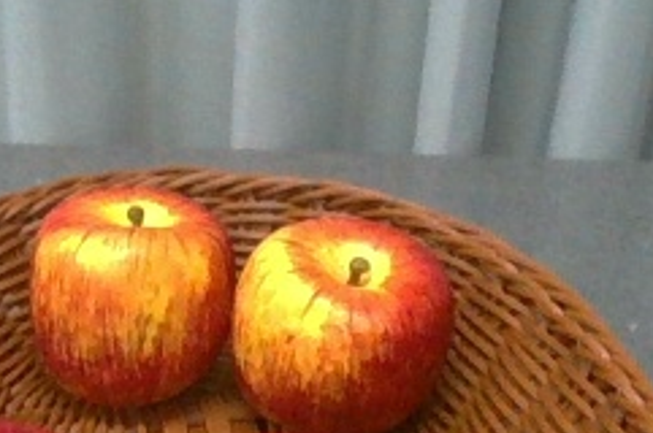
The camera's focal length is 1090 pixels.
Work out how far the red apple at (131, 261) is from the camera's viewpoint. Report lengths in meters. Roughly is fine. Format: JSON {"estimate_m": 0.35}
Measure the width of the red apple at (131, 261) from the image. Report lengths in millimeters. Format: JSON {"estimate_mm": 66}
